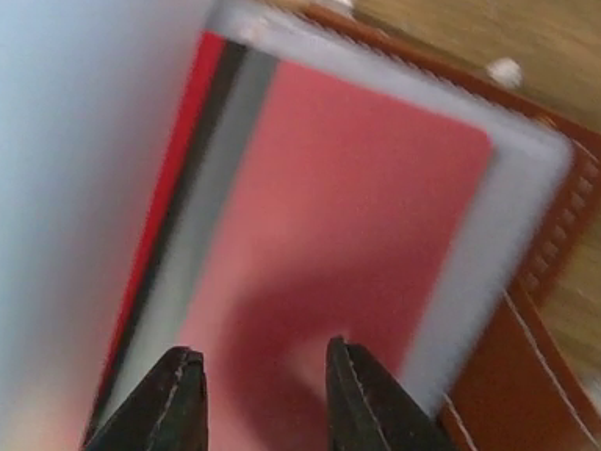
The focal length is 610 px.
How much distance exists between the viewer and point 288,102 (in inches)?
3.80

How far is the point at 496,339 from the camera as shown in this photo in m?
0.10

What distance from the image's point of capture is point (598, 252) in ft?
0.34

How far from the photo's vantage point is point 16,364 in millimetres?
96

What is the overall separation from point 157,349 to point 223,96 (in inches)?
1.77

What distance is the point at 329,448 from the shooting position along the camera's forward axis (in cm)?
9.1

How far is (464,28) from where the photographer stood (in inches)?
4.07

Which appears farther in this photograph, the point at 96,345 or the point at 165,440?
the point at 96,345

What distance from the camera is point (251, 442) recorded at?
0.10 m

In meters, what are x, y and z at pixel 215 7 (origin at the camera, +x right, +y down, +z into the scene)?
(-0.015, -0.038, 0.103)

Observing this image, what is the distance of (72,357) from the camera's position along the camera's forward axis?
0.10 metres

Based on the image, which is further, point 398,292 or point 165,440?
point 398,292

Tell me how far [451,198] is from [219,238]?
37mm

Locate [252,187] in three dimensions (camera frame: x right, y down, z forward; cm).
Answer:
(-0.8, -0.6, 9.9)

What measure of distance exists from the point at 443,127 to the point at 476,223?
1.5 centimetres

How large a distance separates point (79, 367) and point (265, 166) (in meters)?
0.05

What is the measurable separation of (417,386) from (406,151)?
36 mm

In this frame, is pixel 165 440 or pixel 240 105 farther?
pixel 240 105

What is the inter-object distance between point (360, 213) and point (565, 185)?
0.03 metres

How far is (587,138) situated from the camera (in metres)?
0.10

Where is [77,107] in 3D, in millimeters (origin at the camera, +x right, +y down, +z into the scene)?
(-33, -17, 87)
